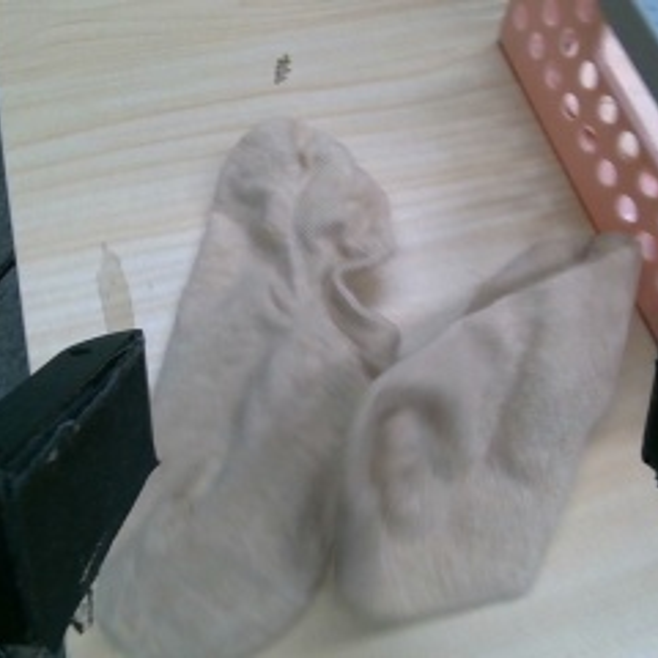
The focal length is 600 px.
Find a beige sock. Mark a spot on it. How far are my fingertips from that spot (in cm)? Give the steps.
Where the fingertips would meet: at (398, 368), depth ≈ 11.4 cm
Beige sock: at (478, 412), depth ≈ 20.0 cm
Forward = object depth − fingertip depth = 20.0 − 11.4 = 8.6 cm
Right of the fingertips ≈ 3.4 cm
Down from the fingertips ≈ 2.0 cm
Straight-line distance = √(forward² + right² + down²) = √(8.6² + 3.4² + 2.0²) = 9.5 cm
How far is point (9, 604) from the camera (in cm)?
6.3
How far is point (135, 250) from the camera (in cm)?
21.1
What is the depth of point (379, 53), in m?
0.249
